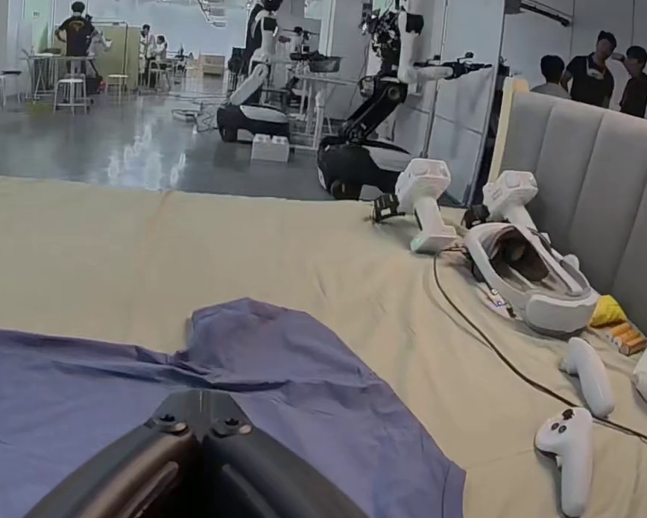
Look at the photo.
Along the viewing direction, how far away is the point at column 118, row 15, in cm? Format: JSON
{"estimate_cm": 540.3}
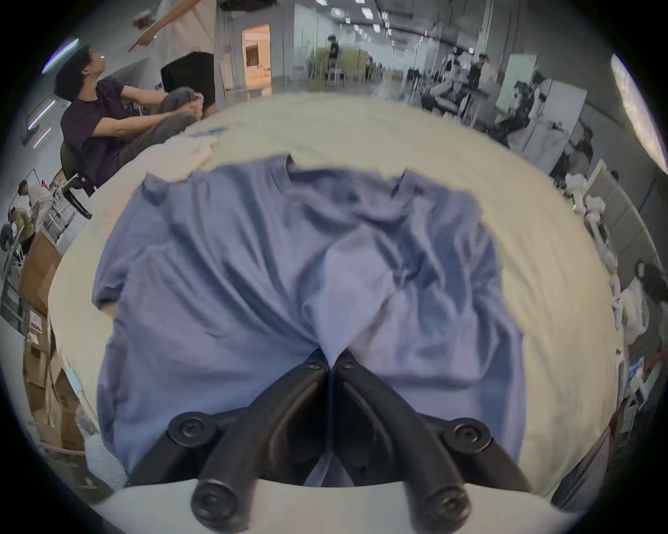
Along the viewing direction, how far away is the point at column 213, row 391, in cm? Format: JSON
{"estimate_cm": 10.0}
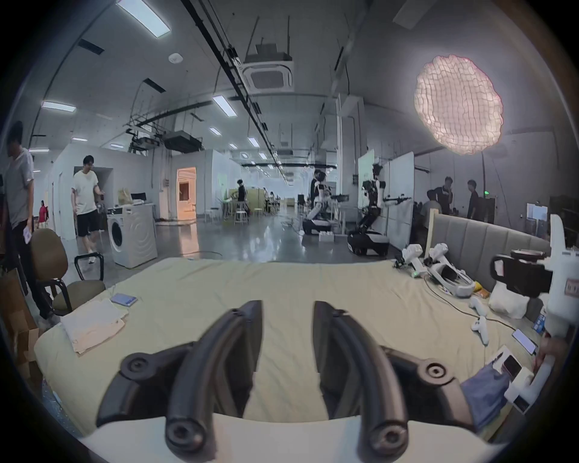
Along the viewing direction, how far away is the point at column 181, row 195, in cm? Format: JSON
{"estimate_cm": 634.2}
